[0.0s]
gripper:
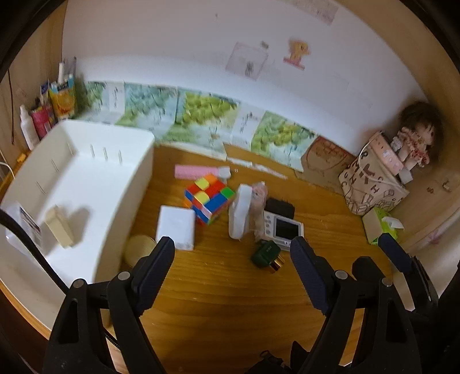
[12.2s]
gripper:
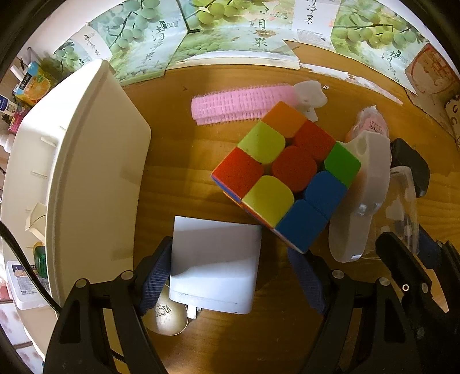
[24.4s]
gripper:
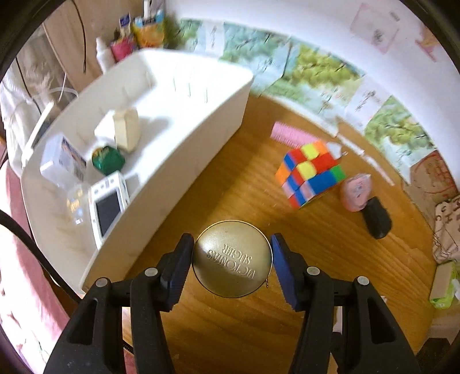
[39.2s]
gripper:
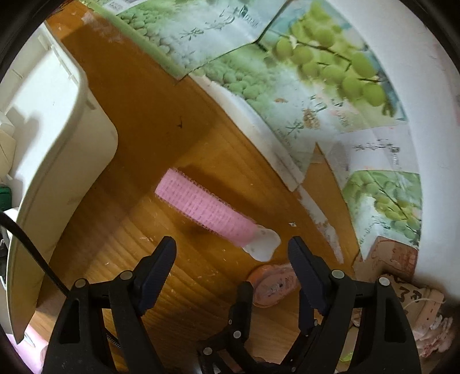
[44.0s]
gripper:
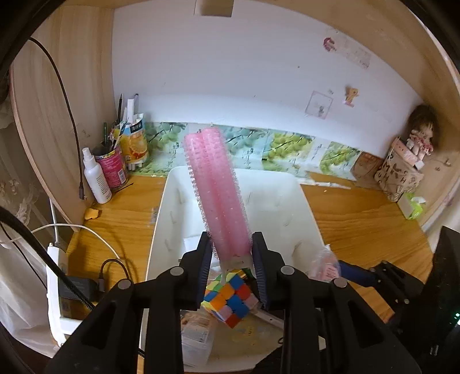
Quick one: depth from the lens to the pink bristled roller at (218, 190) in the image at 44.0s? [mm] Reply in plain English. About 97 mm.
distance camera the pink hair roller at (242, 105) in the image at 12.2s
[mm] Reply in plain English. The camera is 121 mm from the pink hair roller at (242, 105) in the image at 12.2s.
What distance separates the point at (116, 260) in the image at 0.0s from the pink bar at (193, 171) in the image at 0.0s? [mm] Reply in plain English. 202 mm or so.
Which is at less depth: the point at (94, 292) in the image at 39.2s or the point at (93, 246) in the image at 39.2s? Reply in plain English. Pretty sure it's the point at (94, 292) in the image at 39.2s.
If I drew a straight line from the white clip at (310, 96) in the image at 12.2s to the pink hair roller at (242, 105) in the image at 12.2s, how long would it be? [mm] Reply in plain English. roughly 54 mm
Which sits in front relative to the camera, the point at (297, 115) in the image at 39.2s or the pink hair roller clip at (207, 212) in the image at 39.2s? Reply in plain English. The closer one is the pink hair roller clip at (207, 212) in the image at 39.2s.
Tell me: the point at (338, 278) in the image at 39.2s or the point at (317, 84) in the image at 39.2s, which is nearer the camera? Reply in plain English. The point at (338, 278) in the image at 39.2s sits closer.
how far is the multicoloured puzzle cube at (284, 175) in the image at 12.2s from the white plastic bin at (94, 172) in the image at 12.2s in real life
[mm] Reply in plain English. I'd say 103 mm.
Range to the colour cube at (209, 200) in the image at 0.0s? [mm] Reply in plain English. Roughly 253 mm from the viewpoint.
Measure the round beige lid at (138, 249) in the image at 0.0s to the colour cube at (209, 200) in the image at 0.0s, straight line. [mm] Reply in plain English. My estimate is 125 mm.
